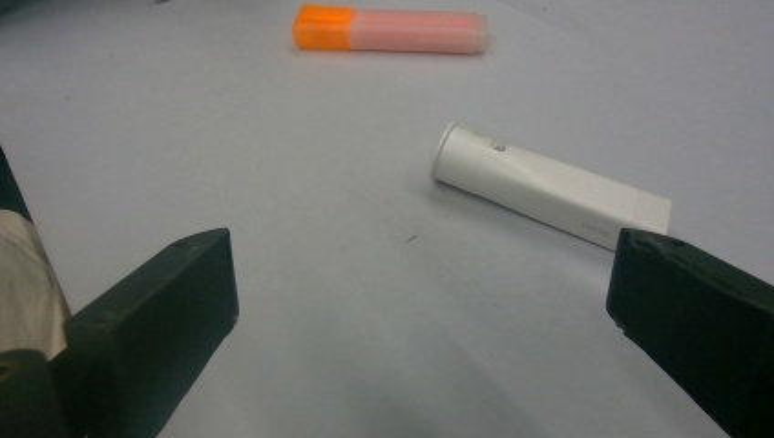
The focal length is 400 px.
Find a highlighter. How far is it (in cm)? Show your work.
Position in the image: (391, 30)
Endpoints: (292, 26), (486, 32)
Size in the image = sqrt((486 - 292)**2 + (32 - 26)**2) = 194 px
Actual size ~ 11.4 cm
Depth = focal length * actual size / size in the image = 400 * 11.4 / 194 = 23.5 cm
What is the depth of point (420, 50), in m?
0.235
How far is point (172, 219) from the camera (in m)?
0.175
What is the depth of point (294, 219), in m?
0.173
